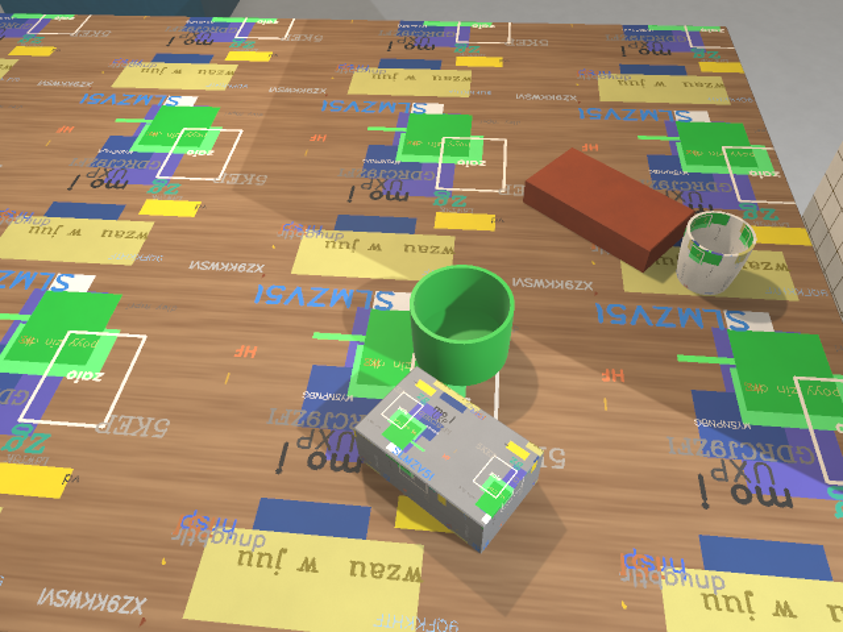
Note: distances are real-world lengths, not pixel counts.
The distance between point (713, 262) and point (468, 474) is 26.3 centimeters.
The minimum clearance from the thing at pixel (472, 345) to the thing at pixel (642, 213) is 12.6 centimeters.
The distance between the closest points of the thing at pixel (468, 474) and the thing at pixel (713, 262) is 21.6 centimeters.
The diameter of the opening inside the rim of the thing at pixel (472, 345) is 6.9 centimeters.
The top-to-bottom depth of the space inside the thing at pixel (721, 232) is 4.0 centimeters.
